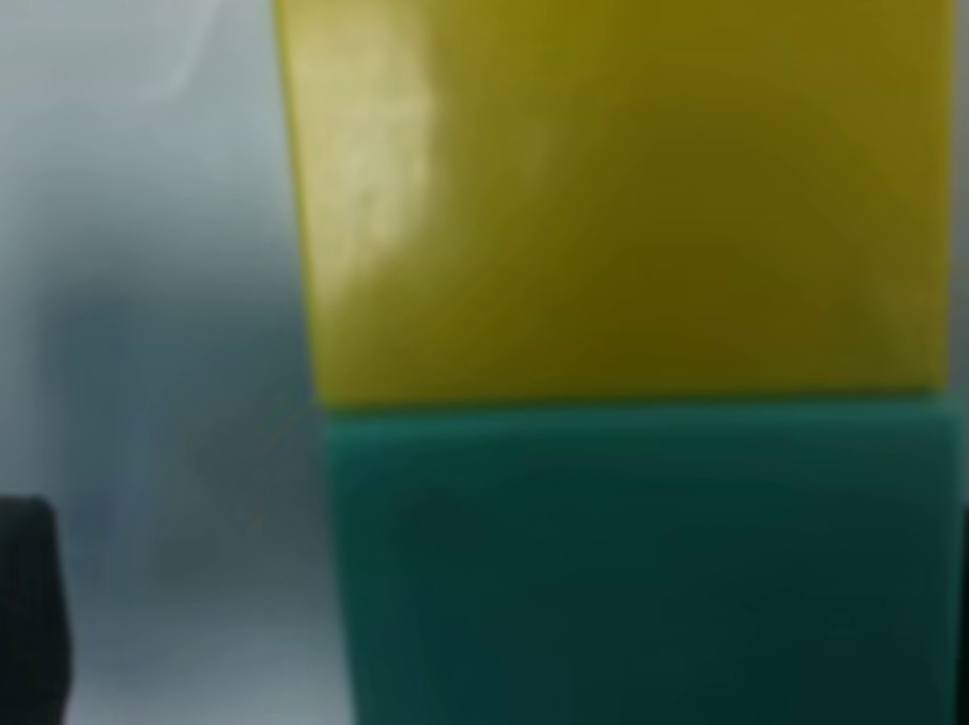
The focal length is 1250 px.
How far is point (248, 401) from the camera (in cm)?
11.8
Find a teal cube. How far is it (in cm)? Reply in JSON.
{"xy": [643, 570], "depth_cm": 8.9}
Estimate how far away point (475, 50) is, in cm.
8.5
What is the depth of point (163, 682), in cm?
12.3
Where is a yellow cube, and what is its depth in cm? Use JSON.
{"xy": [601, 82], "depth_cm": 8.4}
